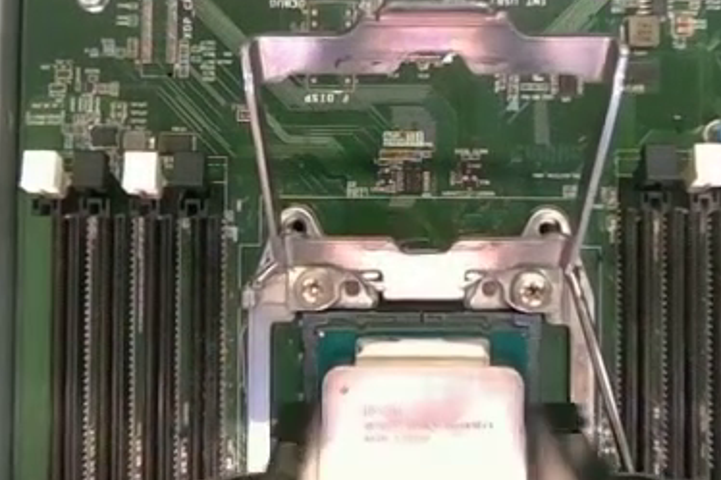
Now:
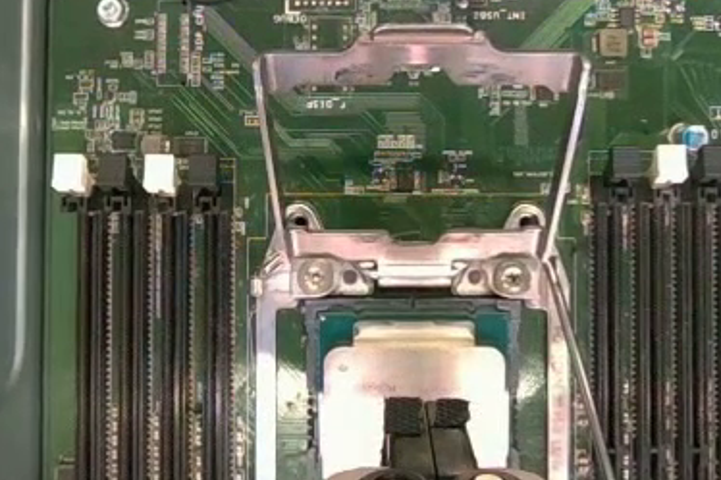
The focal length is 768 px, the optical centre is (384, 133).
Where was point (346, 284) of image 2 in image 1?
[347, 296]
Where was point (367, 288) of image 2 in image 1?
[371, 300]
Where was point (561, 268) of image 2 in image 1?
[586, 280]
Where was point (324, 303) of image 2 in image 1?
[324, 317]
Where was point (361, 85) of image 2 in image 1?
[365, 76]
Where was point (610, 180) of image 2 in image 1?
[642, 182]
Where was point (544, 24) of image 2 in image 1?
[567, 10]
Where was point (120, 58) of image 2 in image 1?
[101, 46]
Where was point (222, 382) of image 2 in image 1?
[211, 403]
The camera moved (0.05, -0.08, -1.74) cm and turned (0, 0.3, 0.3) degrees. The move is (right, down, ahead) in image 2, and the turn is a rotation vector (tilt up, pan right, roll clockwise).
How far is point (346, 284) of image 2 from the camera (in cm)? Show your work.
In image 1: (347, 296)
Lens distortion: small
Corrected for the turn = (347, 296) rotated by (0, -0.3, -0.3) degrees = (344, 296)
Shift in y = 296 - 284 = 12 px
Pixels from centre = 296 - 133 = 163 px
Depth = (focal length * move down - pixels from centre * move ahead) / shift = (768 * (-0.08) - 163 * (-1.74)) / 12 = (-61.44 - (-283.62)) / 12 = 222.18 / 12 = 18.5 cm
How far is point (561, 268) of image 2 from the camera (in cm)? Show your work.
In image 1: (586, 280)
Lens distortion: small
Corrected for the turn = (586, 280) rotated by (0, -0.3, -0.3) degrees = (582, 279)
Shift in x = 582 - 561 = 21 px
Pixels from centre = 582 - 384 = 198 px
Depth = (focal length * move right - pixels from centre * move ahead) / shift = (768 * 0.05 - 198 * (-1.74)) / 21 = (38.4 - (-344.52)) / 21 = 382.92 / 21 = 18.2 cm
